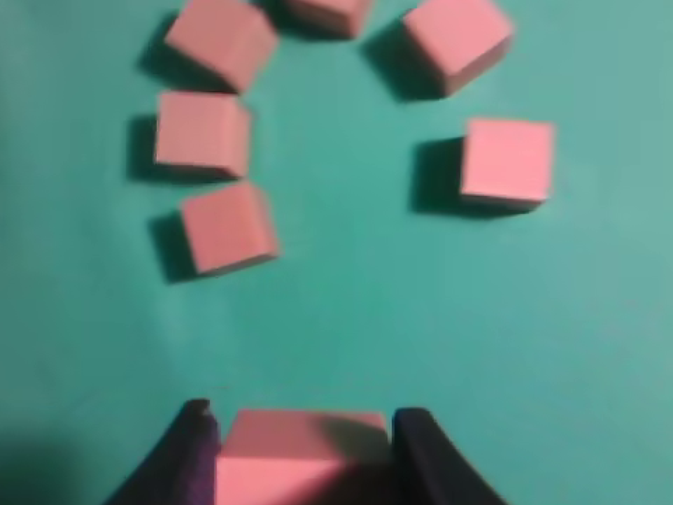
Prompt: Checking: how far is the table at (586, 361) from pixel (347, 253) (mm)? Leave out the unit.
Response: 103

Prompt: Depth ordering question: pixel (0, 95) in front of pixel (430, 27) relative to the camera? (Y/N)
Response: N

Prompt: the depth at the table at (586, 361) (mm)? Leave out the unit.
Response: 275

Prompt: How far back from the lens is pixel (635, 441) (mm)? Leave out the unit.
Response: 271

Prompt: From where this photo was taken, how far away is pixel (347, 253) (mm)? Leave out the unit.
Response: 284

